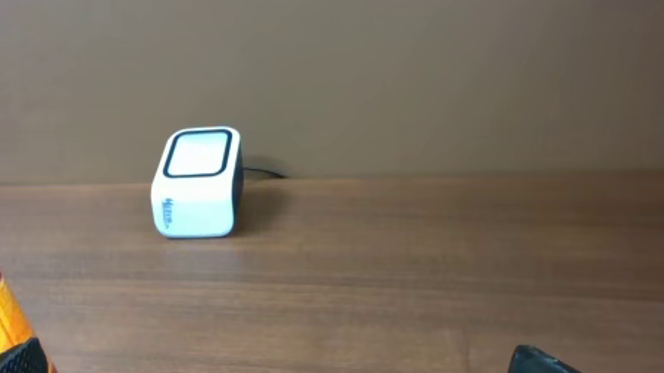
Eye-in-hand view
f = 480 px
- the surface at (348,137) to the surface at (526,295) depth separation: 20.7 centimetres.
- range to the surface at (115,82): 59.3 centimetres.
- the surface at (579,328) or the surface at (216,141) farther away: The surface at (216,141).
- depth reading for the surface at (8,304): 23.8 centimetres.
